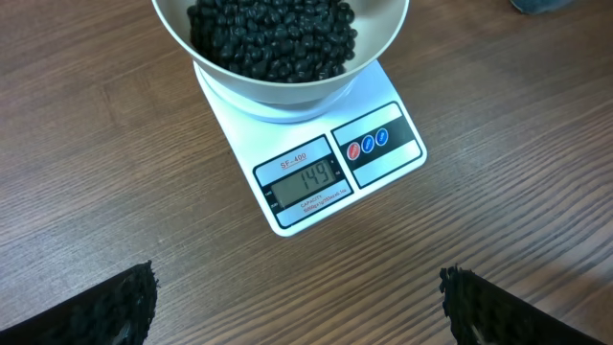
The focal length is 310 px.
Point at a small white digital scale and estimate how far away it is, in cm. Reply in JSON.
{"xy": [316, 162], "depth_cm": 25.7}
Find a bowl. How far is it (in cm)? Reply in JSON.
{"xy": [379, 13], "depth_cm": 23.4}
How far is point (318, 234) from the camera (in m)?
0.265
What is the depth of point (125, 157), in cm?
26.1
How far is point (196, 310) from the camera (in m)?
0.242
